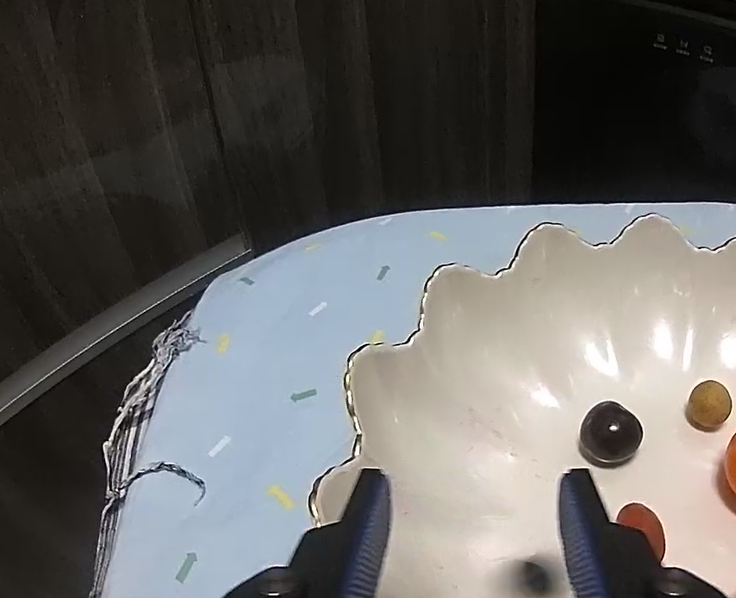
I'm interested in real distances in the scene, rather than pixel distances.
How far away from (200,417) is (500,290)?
173 millimetres

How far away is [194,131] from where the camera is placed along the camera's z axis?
451 millimetres

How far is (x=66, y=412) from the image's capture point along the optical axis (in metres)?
0.474

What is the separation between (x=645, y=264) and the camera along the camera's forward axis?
0.814 ft

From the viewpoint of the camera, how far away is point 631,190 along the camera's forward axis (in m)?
0.578

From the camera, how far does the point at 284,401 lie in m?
0.280

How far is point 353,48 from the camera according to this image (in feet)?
1.656

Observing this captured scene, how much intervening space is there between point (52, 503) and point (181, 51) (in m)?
0.480

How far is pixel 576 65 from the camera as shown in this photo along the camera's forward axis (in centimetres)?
55.1

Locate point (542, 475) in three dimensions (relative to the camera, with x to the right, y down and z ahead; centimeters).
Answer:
(7.6, 7.8, 21.5)

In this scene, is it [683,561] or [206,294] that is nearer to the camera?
[683,561]

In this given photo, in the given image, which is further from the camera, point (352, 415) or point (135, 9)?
point (135, 9)

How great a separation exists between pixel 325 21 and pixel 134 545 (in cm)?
46.4

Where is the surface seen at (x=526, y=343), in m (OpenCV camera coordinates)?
(0.075, 0.021, 0.244)

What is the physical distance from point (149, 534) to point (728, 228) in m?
0.436

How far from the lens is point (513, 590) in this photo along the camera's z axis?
0.175 m

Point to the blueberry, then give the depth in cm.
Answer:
(530, 577), 17.8 cm

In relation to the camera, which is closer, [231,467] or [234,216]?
[231,467]

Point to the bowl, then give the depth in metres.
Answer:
[662,280], 0.245 metres
